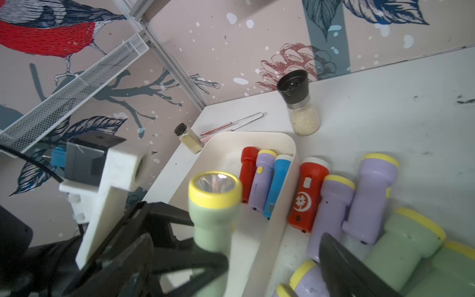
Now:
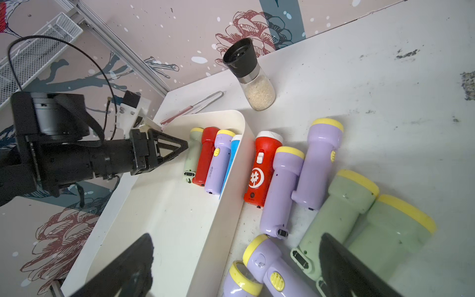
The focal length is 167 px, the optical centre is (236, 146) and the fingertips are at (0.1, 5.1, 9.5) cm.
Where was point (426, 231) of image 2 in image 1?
out of view
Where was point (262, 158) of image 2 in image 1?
[310, 183]
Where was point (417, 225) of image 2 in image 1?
out of view
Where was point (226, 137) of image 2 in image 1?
[269, 156]
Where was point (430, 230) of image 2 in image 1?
out of view
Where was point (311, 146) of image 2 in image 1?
[364, 179]
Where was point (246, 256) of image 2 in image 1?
[294, 280]
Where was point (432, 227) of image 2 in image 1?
out of view
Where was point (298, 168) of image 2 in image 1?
[349, 198]
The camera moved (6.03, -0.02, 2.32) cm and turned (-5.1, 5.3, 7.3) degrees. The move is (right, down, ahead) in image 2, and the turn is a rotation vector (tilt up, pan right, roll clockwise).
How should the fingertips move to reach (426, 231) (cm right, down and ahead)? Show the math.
In image 1: out of view, so can't triangulate
Depth ≈ 14.9 cm
Right of the camera ≈ 17.1 cm
Down from the camera ≈ 7.1 cm
From the fingertips = (right, down, depth) - fingertips = (17.1, 7.1, 14.9) - (0.1, 5.1, 9.5) = (17.0, 2.0, 5.4) cm
Is that point where the fingertips would close? no
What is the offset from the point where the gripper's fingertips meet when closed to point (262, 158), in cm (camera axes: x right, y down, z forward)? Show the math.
In image 1: (310, 183)
Lens distortion: small
Corrected for the turn = (310, 183) rotated by (5.1, -5.3, -7.3) degrees = (294, 158)
Parallax in x = 294 - 262 = 32 px
Pixels from centre = 294 - 236 = 58 px
Depth = (focal length · move right - pixels from centre · move ahead) / parallax = (167 · 6.03 - 58 · 2.32) / 32 = (1007.01 - 134.56) / 32 = 872.45 / 32 = 27.3 cm
Right of the camera ≈ 4.4 cm
Down from the camera ≈ 1.8 cm
From the fingertips = (right, down, depth) - fingertips = (4.4, 1.8, 27.3) - (0.1, 5.1, 9.5) = (4.3, -3.3, 17.8) cm
Is that point where the fingertips would close? no
